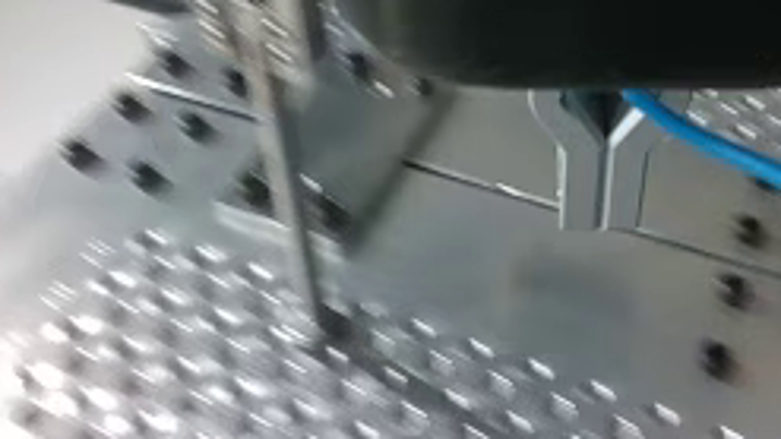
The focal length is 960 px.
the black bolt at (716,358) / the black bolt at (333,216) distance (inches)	5
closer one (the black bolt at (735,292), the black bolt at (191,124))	black bolt at (735,292)
